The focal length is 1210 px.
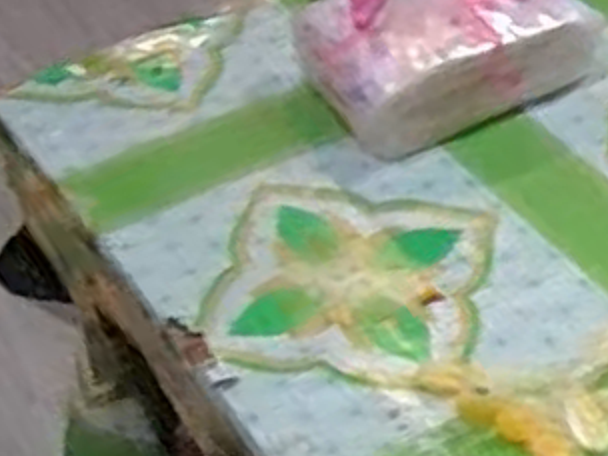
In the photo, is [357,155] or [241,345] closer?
[241,345]

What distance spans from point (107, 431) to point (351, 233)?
23.6cm

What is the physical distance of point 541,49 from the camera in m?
0.78

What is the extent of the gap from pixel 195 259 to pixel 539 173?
219 mm

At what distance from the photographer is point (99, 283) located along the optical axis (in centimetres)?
75.1

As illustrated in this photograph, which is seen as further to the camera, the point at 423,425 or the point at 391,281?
the point at 391,281

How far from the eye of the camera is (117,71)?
2.749ft

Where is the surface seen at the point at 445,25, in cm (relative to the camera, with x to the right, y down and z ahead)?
(8.8, -12.6, 74.8)

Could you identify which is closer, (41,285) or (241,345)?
(241,345)

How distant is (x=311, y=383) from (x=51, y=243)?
23.7cm

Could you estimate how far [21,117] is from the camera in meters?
0.82

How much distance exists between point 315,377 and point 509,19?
0.28m

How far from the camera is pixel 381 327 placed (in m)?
0.65

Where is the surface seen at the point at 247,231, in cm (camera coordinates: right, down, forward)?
(-3.3, 0.2, 71.2)

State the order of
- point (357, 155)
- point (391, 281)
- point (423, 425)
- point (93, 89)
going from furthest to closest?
point (93, 89) → point (357, 155) → point (391, 281) → point (423, 425)

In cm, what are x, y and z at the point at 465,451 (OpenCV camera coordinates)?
(7.7, 10.6, 57.6)

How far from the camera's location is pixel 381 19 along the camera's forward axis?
749mm

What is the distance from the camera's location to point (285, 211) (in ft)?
2.37

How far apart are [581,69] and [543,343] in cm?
24.3

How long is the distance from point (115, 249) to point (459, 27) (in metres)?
0.25

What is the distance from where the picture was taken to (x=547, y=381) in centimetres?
60.2

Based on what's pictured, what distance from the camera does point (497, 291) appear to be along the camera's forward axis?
66.6 centimetres

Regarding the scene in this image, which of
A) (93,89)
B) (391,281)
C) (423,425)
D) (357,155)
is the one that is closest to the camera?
(423,425)
